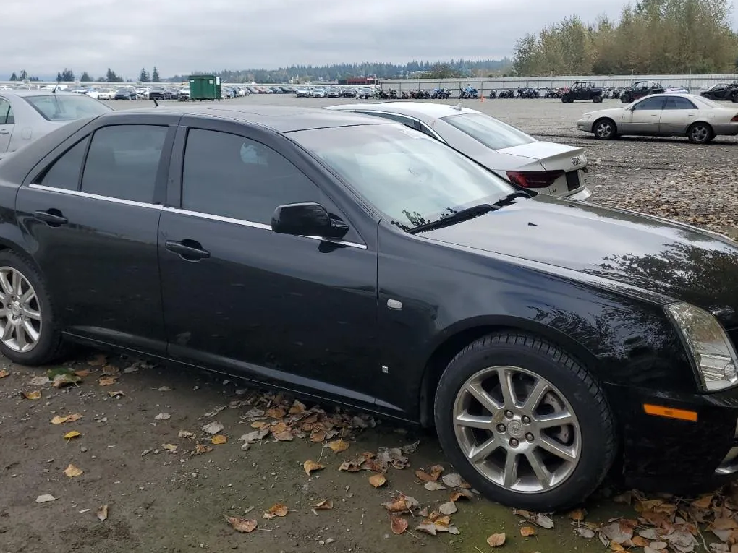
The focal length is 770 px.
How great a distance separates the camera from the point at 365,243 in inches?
149

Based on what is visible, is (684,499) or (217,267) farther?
(217,267)

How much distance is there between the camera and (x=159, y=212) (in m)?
4.42

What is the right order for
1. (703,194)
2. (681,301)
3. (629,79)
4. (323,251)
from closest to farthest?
(681,301) → (323,251) → (703,194) → (629,79)

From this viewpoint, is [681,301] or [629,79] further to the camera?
[629,79]

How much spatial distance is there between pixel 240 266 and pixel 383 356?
3.10 feet

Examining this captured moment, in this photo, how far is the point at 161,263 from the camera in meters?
4.37

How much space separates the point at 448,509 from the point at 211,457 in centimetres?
131

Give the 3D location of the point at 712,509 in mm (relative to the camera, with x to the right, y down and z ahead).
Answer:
(1547, 1050, 3447)

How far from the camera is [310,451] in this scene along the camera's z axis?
13.4 feet

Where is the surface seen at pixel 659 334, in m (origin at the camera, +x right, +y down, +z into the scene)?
(1.19, 0.24, 3.14)

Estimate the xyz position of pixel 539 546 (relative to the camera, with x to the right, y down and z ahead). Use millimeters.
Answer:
(720, 1140, 3235)

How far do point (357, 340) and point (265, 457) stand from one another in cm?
82

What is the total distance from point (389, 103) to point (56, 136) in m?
5.87

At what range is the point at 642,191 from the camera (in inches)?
519

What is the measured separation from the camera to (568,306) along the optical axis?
326 centimetres

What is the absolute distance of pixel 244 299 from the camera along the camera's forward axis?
411 cm

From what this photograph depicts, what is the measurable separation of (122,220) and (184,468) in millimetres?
1537

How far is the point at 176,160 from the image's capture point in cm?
446

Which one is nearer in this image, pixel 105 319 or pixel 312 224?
pixel 312 224

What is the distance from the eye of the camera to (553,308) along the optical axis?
3273 mm

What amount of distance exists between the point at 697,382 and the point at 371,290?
1501mm

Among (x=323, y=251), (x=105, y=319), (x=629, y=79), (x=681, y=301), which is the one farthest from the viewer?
(x=629, y=79)
